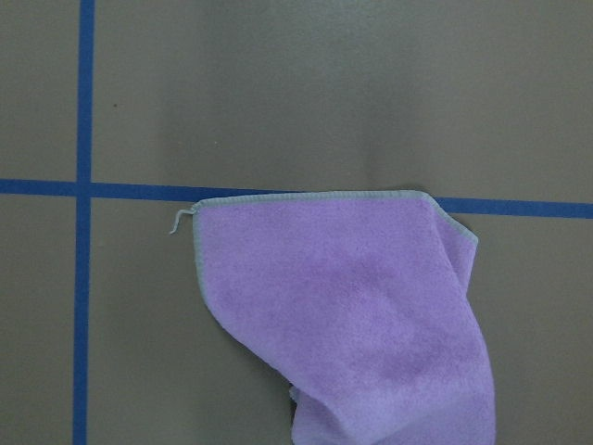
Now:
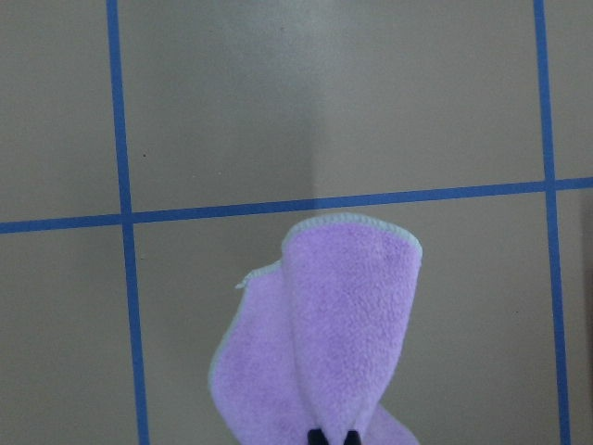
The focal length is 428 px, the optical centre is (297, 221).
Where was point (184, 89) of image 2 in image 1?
[179, 18]
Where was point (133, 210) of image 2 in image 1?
[94, 180]
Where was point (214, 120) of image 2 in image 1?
[216, 66]
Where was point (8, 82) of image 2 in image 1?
out of view
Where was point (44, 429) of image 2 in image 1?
out of view
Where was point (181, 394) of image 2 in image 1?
[133, 432]
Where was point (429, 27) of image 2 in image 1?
out of view
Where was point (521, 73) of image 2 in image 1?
out of view
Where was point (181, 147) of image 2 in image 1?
[166, 100]
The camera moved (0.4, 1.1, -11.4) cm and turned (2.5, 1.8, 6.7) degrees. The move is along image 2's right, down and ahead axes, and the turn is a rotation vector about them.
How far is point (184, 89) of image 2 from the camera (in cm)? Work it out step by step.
In image 1: (179, 18)
Lens distortion: small
Corrected for the turn = (179, 18) rotated by (-2.5, -1.8, -6.7) degrees = (145, 54)
Shift in x = 145 - 184 = -39 px
Pixels from centre = 145 - 297 = -152 px
Depth = (focal length * move right - pixels from centre * move ahead) / shift = (428 * 0.4 - (-152) * (-11.4)) / (-39) = (171.2 - 1732.8) / (-39) = -1561.6 / (-39) = 40.0 cm
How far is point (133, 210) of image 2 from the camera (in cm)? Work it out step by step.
In image 1: (94, 180)
Lens distortion: small
Corrected for the turn = (94, 180) rotated by (-2.5, -1.8, -6.7) degrees = (75, 223)
Shift in x = 75 - 133 = -58 px
Pixels from centre = 75 - 297 = -222 px
Depth = (focal length * move right - pixels from centre * move ahead) / shift = (428 * 0.4 - (-222) * (-11.4)) / (-58) = (171.2 - 2530.8) / (-58) = -2359.6 / (-58) = 40.7 cm
